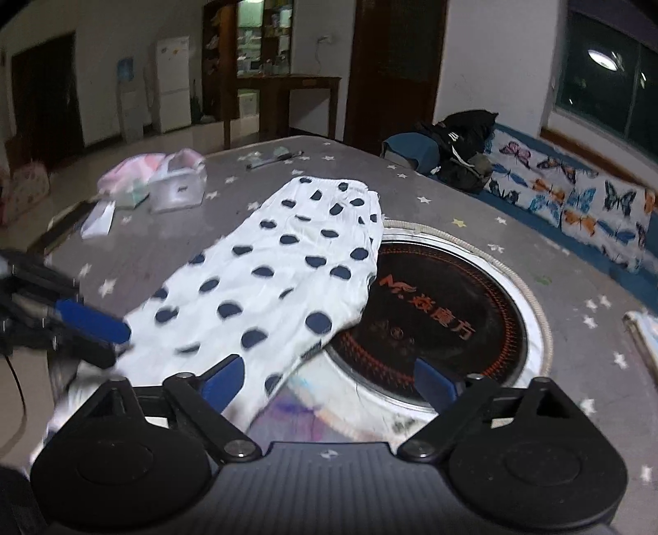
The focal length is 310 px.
When you look at this picture and think about how far things are from the camera, which would you say is nearer, pixel x=355, y=33 or pixel x=339, y=301?
Pixel x=339, y=301

Is the camera closer to pixel x=539, y=180 than to pixel x=228, y=229? (Y/N)
N

Tell me the distance from the viewpoint to pixel x=95, y=161. Report lengths in m.
2.79 meters

Who's farther from the camera here, pixel x=502, y=102 or pixel x=412, y=192?
Pixel x=502, y=102

Estimate the distance that separates pixel x=355, y=33 and pixel x=95, y=161. Report lengths in m.
3.33 meters

What's the spatial distance between pixel x=339, y=301 and pixel x=539, y=180 in m?
1.74 meters

